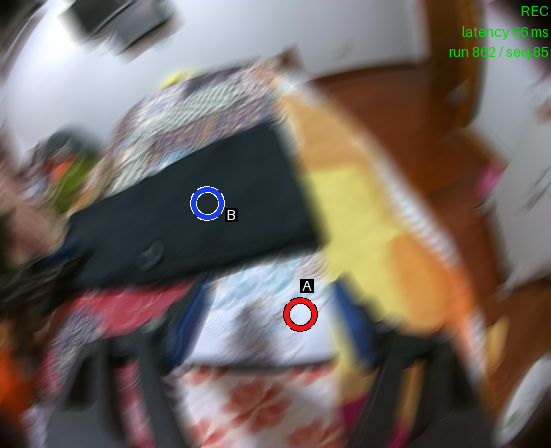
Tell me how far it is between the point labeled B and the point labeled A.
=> 13.9 centimetres.
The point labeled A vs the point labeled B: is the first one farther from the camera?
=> No.
